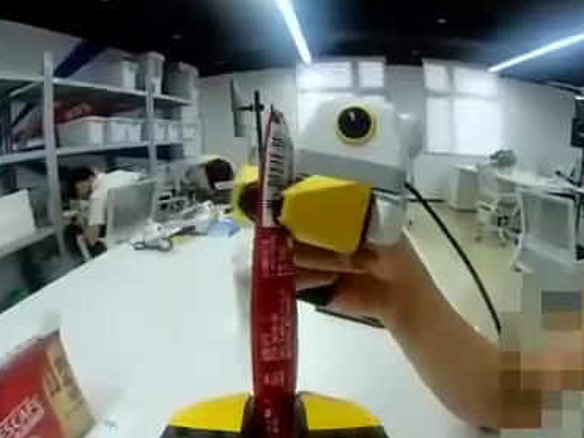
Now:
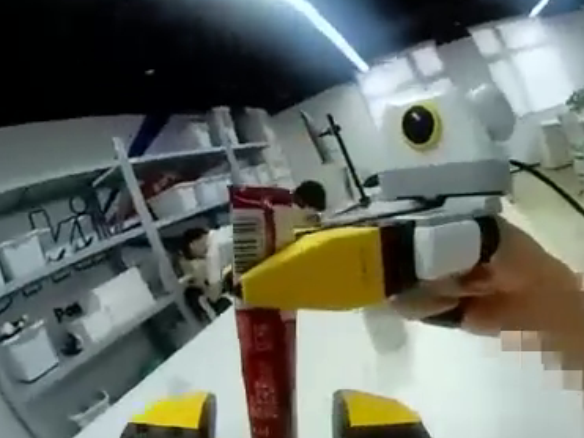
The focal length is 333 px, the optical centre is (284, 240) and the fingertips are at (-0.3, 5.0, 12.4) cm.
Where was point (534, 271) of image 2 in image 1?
[405, 269]
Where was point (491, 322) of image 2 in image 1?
[362, 306]
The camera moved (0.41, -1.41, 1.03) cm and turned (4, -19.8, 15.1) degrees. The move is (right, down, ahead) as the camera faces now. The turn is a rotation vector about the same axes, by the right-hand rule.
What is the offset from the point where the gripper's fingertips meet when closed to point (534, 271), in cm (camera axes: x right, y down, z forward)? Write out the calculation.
Same point in image 1: (405, 269)
Lens distortion: too large to triangulate
Depth: about 14.8 cm
Right of the camera: about 14.1 cm
Down from the camera: about 1.8 cm
Offset = (right, down, depth) - fingertips = (14.1, 1.8, 14.8) - (-0.3, 5.0, 12.4) = (14.4, -3.2, 2.4) cm
Between the fingers? no
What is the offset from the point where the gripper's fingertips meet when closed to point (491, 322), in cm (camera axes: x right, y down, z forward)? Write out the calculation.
Same point in image 1: (362, 306)
Lens distortion: too large to triangulate
Depth: about 17.5 cm
Right of the camera: about 13.0 cm
Down from the camera: about 5.1 cm
Offset = (right, down, depth) - fingertips = (13.0, 5.1, 17.5) - (-0.3, 5.0, 12.4) = (13.3, 0.1, 5.1) cm
Between the fingers? no
